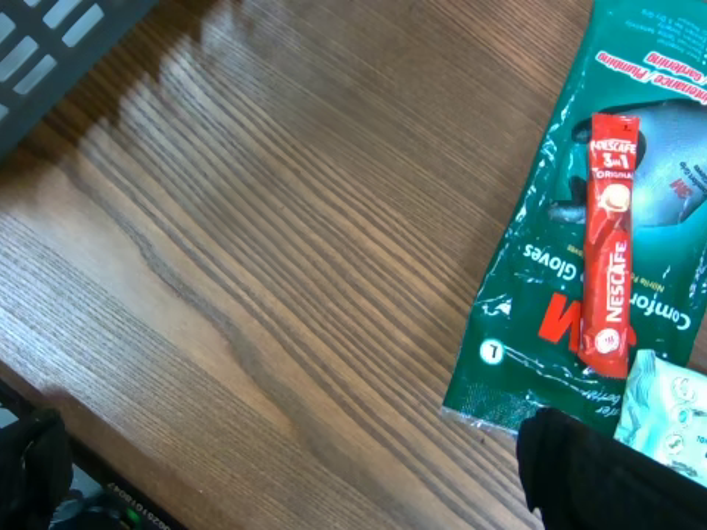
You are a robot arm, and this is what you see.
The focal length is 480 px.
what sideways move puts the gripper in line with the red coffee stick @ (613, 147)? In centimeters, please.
right by 18.5 centimeters

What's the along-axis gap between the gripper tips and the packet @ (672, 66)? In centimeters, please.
24.0 centimeters

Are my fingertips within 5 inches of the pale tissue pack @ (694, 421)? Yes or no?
no

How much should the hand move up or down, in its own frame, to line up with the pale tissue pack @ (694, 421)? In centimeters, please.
down by 12.3 centimeters

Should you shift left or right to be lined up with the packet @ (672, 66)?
right

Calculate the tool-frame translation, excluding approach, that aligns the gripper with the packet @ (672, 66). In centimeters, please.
right by 22.4 centimeters, up by 5.4 centimeters

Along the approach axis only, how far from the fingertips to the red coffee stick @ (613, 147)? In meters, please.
0.213 meters

